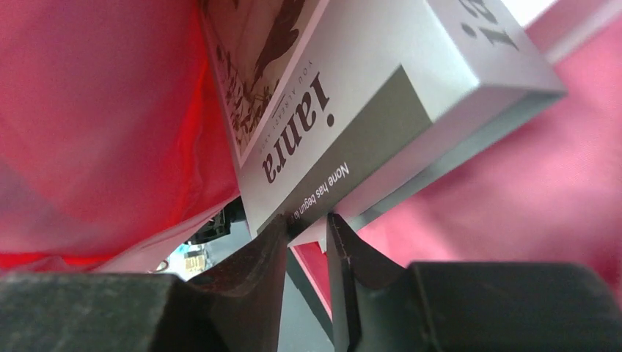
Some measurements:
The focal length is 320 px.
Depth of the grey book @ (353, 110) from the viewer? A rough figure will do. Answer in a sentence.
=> The grey book @ (353, 110) lies at roughly 11 cm from the camera.
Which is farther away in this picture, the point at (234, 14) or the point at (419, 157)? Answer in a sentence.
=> Out of the point at (234, 14) and the point at (419, 157), the one further from the camera is the point at (234, 14).
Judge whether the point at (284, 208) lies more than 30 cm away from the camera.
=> no
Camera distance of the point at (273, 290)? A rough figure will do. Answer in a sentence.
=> In this image, the depth of the point at (273, 290) is roughly 10 cm.
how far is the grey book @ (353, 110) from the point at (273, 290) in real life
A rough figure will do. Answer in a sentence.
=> The distance of the point at (273, 290) from the grey book @ (353, 110) is about 7 cm.
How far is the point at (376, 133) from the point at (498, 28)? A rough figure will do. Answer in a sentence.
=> From the point at (376, 133) to the point at (498, 28) it is 5 cm.
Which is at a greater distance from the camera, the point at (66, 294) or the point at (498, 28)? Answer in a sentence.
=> Measured from the camera, the farther of the point at (66, 294) and the point at (498, 28) is the point at (498, 28).
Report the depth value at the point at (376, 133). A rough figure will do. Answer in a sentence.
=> The point at (376, 133) has a depth from the camera of 10 cm.
